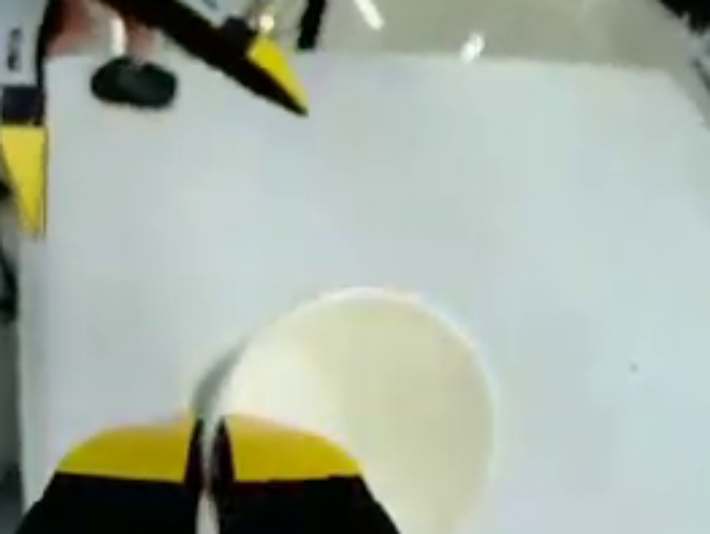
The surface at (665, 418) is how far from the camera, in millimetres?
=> 569
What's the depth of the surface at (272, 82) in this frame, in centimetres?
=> 29.5
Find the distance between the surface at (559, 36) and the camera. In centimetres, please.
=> 298.1
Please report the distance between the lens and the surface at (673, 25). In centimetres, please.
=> 372.2
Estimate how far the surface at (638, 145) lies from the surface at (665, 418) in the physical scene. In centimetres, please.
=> 47.1
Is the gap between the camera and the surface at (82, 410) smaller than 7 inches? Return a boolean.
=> false
